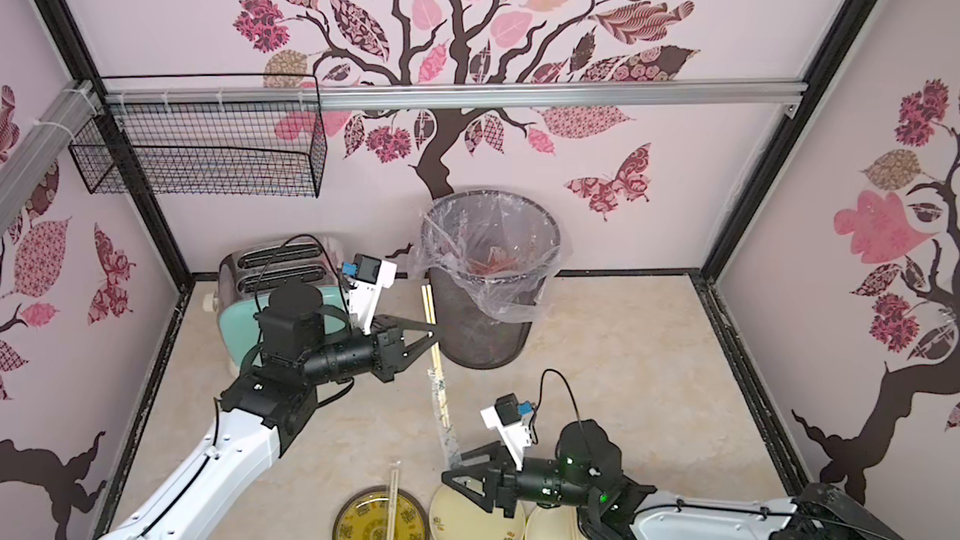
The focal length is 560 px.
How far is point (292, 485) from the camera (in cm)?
92.8
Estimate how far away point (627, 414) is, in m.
1.014
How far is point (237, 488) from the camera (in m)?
0.521
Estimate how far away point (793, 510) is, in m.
0.496
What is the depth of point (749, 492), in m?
0.927
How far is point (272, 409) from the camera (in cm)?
56.2
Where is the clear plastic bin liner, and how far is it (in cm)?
(502, 247), 107.0 cm
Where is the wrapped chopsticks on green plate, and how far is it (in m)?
(393, 501), 0.884 m
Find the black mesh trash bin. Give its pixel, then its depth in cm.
(489, 255), 109.4 cm
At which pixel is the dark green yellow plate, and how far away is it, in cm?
(361, 524), 88.3 cm
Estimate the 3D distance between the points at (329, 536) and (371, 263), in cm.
46.2
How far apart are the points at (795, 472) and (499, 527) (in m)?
0.563
